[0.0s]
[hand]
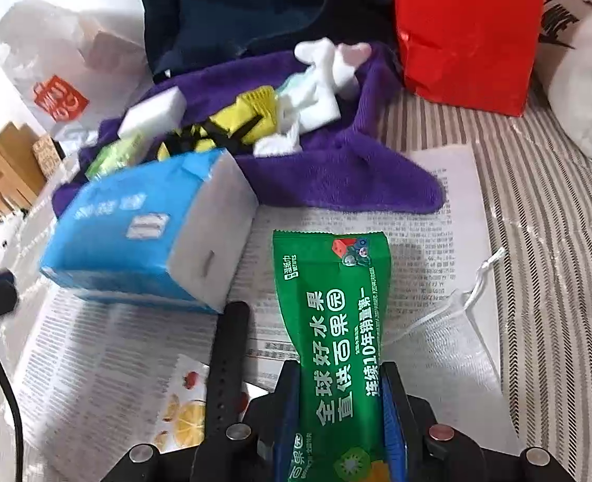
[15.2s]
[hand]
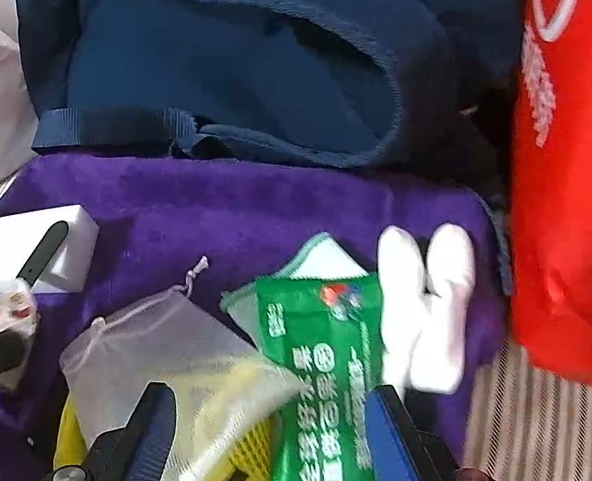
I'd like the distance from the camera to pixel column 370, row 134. 9.0 in from the camera.
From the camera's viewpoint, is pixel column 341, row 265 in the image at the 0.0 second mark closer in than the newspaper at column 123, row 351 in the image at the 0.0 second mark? Yes
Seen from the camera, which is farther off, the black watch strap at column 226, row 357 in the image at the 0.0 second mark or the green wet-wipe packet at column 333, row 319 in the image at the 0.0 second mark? The black watch strap is deeper.
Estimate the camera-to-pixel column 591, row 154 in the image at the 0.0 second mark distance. Around 6.8 in.
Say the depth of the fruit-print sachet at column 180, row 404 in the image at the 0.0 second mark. About 6.0 in from the camera.
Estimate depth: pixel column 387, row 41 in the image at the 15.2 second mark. Estimated at 6.1 in.
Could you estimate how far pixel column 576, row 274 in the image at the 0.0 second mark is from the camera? Maybe 5.2 in.
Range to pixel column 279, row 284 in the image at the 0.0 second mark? About 5.4 in.
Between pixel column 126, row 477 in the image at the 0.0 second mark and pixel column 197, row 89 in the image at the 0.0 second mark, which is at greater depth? Pixel column 197, row 89 in the image at the 0.0 second mark is the farther one.
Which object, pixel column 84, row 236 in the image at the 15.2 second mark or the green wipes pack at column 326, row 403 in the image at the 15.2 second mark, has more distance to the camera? Pixel column 84, row 236 in the image at the 15.2 second mark.
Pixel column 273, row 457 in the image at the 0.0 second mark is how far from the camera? 2.6 in from the camera.
